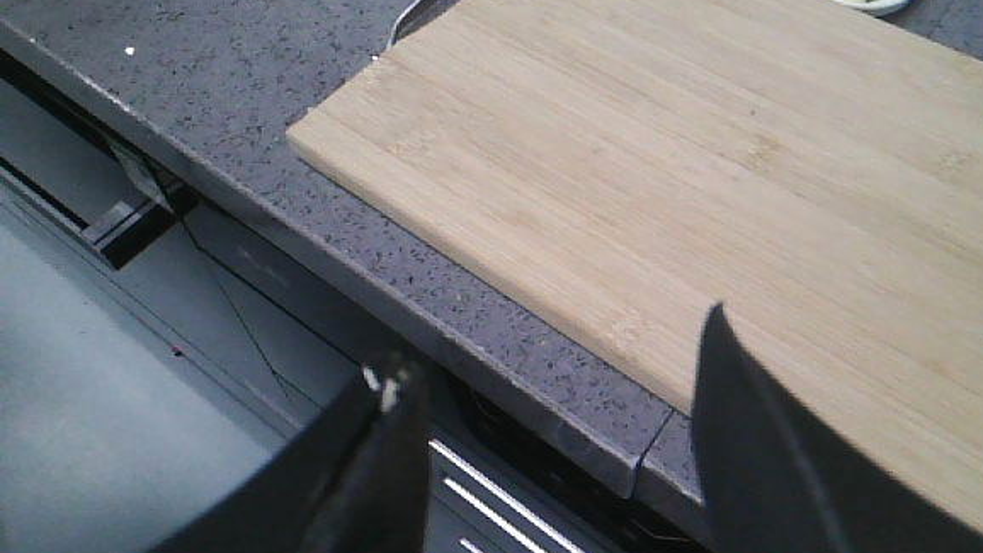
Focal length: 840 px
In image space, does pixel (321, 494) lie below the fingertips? Yes.
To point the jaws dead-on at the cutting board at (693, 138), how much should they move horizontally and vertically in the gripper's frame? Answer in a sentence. The gripper should go 6.6cm right and 4.8cm down.
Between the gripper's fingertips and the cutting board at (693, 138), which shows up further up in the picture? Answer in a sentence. In the picture, the cutting board at (693, 138) appears further up.
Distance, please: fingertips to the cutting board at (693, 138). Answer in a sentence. It's 28.3cm.
